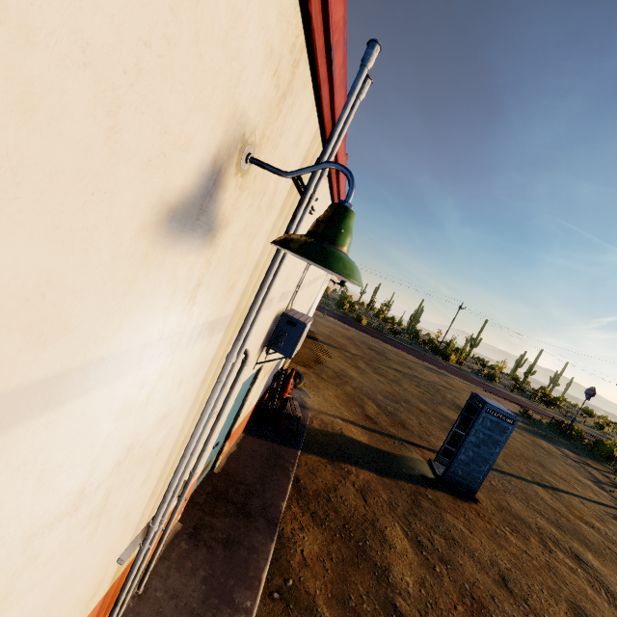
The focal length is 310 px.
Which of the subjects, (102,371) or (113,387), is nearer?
(102,371)

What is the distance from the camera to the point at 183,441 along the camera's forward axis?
262 centimetres

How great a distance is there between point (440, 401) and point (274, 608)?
57.3 feet

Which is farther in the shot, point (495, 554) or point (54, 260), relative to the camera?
point (495, 554)

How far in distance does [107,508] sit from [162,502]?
889 mm

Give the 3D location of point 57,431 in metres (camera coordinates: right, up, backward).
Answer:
(-0.85, -0.42, -1.05)

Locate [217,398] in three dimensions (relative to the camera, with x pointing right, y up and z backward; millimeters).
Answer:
(-775, -767, -2625)

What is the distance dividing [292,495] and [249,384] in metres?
2.47

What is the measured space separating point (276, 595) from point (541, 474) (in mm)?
15168

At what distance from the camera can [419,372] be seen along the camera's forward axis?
25.2 metres

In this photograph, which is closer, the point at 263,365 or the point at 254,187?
the point at 254,187

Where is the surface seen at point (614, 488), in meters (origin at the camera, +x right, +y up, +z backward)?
(17.13, -10.06, -17.27)

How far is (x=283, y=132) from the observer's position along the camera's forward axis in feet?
5.41

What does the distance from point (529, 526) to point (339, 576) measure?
7.58 metres

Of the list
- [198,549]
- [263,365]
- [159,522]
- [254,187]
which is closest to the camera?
[254,187]

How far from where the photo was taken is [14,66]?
0.52 meters

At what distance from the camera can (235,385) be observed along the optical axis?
3.02 m

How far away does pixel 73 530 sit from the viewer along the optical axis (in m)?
1.50

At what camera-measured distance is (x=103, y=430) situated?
133 centimetres

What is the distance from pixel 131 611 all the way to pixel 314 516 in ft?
10.4

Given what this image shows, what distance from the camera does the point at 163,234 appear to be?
1.10m

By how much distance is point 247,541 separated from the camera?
175 inches

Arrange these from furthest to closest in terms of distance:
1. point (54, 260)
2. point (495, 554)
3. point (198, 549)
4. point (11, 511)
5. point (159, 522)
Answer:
point (495, 554)
point (198, 549)
point (159, 522)
point (11, 511)
point (54, 260)
